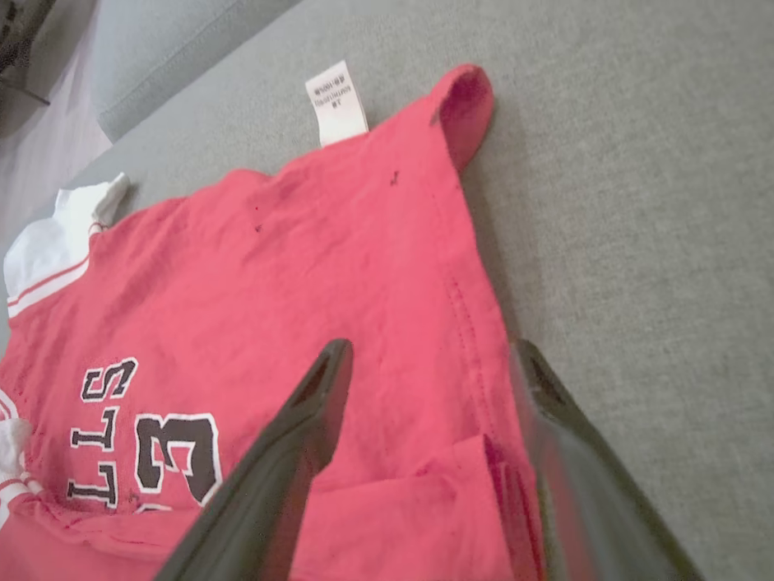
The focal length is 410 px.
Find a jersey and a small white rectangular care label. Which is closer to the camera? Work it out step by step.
Jersey: pixel (180, 306), depth: about 22.5 cm
Small white rectangular care label: pixel (330, 88), depth: about 19.3 cm
Comparison: 19.3 < 22.5
Closer to the camera: small white rectangular care label
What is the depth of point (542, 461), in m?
0.086
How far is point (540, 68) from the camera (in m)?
0.168
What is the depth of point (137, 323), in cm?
24.3
